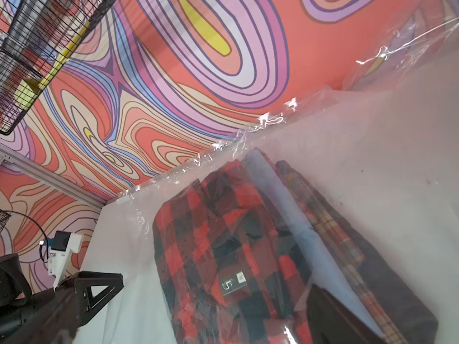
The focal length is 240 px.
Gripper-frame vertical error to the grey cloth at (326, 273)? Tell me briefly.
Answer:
Move the gripper 13.0 centimetres down.
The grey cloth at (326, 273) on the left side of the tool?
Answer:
No
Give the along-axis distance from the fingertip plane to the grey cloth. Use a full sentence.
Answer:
Moving straight along its axis, the tool tip reaches the level of the grey cloth after 12.5 centimetres.
